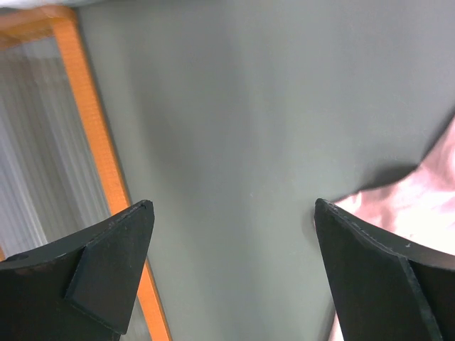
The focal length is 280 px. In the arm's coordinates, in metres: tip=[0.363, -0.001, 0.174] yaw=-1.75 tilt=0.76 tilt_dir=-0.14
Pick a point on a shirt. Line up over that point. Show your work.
Shirt: pixel (426, 192)
Where the gripper would land: (240, 173)
Gap right in the image ≈ 0.179 m
Gap up in the image ≈ -0.015 m
Image right, in the arm's axes = (cos(yaw), sin(yaw)) = (cos(-1.75), sin(-1.75)) = (-0.178, -0.984)
Image up, in the arm's axes = (-sin(yaw), cos(yaw)) = (0.984, -0.178)
Move = gap right · image right + gap up · image up = 0.179 · (-0.178, -0.984) + (-0.015) · (0.984, -0.178) = (-0.047, -0.173) m
Target = tip + move = (0.363, -0.001) + (-0.047, -0.173) = (0.316, -0.174) m
Distance to move = √((-0.047)² + (-0.173)²) = 0.179 m
Lined up before the move (within 0.02 m)? 0.179 ≥ 0.02, so no
